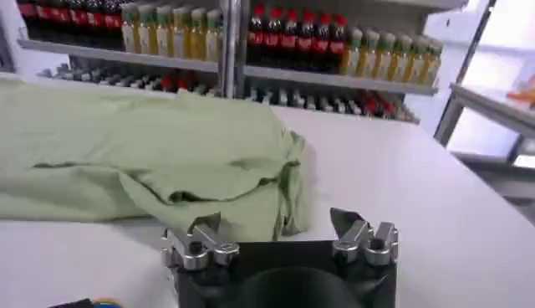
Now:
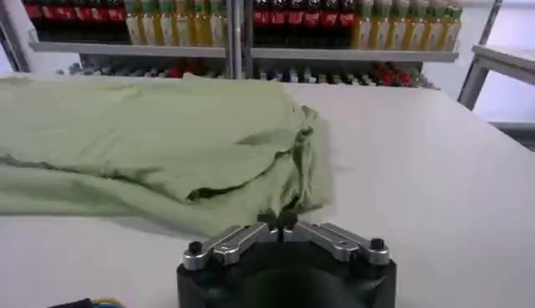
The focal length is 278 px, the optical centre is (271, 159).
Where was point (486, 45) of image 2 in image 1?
[461, 84]
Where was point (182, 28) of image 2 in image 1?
[178, 40]
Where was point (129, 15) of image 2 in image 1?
[125, 23]
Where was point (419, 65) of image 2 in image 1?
[401, 95]
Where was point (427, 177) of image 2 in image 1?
[401, 209]
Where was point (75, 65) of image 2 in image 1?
[64, 66]
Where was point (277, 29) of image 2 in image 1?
[270, 50]
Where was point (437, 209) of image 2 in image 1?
[407, 240]
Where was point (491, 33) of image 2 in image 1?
[467, 72]
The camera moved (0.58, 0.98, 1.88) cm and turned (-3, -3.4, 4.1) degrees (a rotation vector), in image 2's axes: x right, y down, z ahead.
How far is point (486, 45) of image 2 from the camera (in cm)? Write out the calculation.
Match in image 1: (461, 84)
Lens distortion: small
Without the rotation = (461, 84) rotated by (3, 3.4, -4.1) degrees = (483, 50)
Disparity in y = 50 - 45 = 5 px, too small to triangulate
Depth by eye ≈ 100.8 cm
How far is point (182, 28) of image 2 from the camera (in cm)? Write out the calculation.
Match in image 1: (178, 40)
Lens distortion: small
Without the rotation = (178, 40) rotated by (3, 3.4, -4.1) degrees = (185, 31)
Disparity in x = 185 - 182 = 3 px, too small to triangulate
Depth by eye ≈ 118.4 cm
